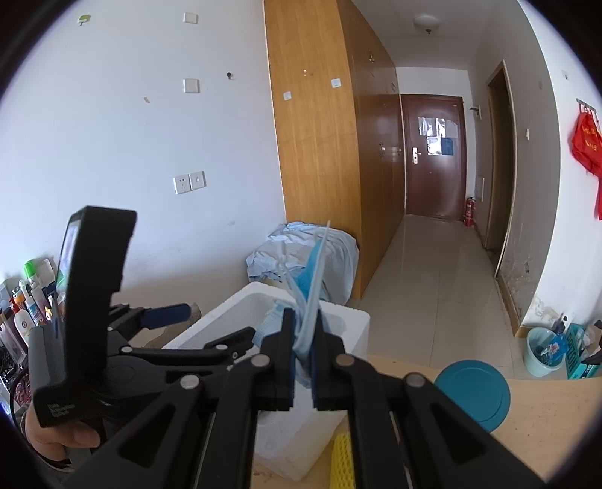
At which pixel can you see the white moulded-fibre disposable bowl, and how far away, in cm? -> I can't tell, because I don't see any white moulded-fibre disposable bowl.
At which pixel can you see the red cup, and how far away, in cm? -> I can't spot any red cup.
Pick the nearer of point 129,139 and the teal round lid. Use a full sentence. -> Between point 129,139 and the teal round lid, the one closer to the camera is the teal round lid.
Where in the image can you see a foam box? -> 346,320
